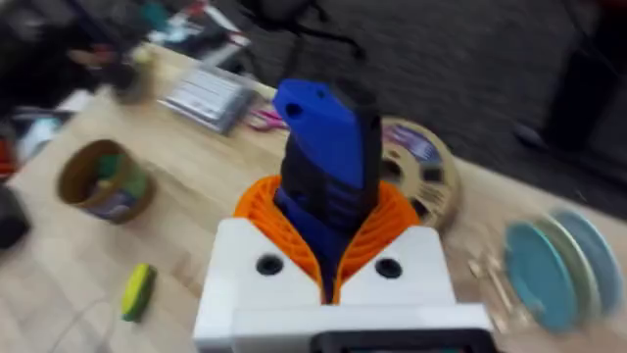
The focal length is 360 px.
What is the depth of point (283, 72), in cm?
213.8
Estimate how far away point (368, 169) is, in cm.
16.6
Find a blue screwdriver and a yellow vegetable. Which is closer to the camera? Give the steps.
Blue screwdriver: pixel (323, 137), depth ≈ 16.4 cm
Yellow vegetable: pixel (137, 292), depth ≈ 57.9 cm
Compare the depths: 16.4 < 57.9
Answer: blue screwdriver
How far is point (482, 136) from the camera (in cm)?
162.6
